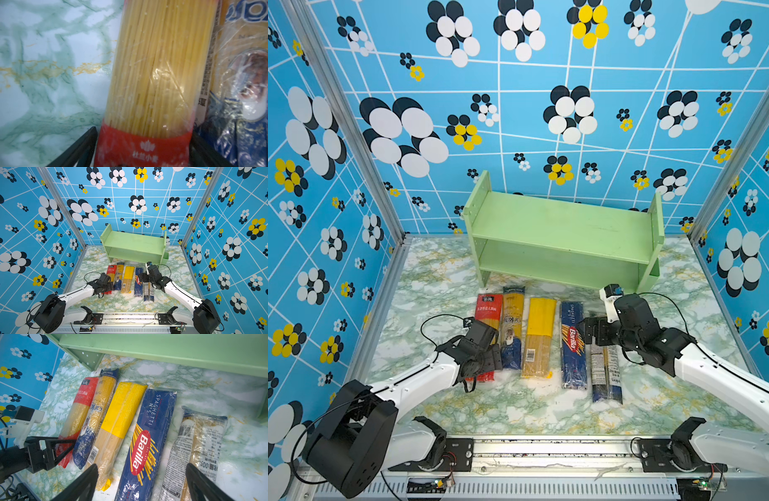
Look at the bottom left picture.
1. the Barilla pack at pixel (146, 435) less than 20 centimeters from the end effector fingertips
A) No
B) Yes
B) Yes
